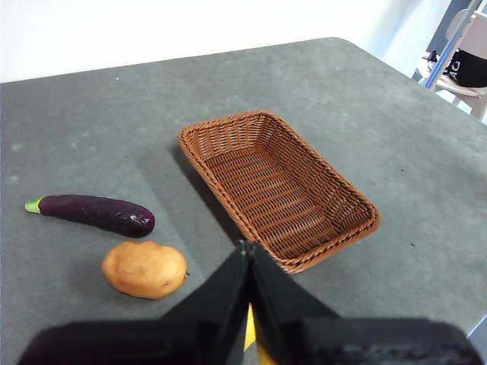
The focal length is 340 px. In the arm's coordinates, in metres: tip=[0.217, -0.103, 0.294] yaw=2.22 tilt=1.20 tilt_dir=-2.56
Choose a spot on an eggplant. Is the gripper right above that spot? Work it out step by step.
Eggplant: at (94, 213)
Where the gripper would land: below the picture
Gap right in the picture ≈ -0.163 m
Gap up in the picture ≈ 0.227 m
Picture right, in the arm's axes = (cos(yaw), sin(yaw)) = (cos(2.22), sin(2.22)) = (-0.605, 0.797)
Picture up, in the arm's axes = (-sin(yaw), cos(yaw)) = (-0.797, -0.605)
Move = gap right × picture right + gap up × picture up = -0.163 × (-0.605, 0.797) + 0.227 × (-0.797, -0.605) = (-0.082, -0.267) m
Target = tip + move = (0.217, -0.103) + (-0.082, -0.267) = (0.135, -0.370) m
Length of the move = √((-0.082)² + (-0.267)²) = 0.279 m
Lined up (within 0.02 m)? 0.279 ≥ 0.02, so no
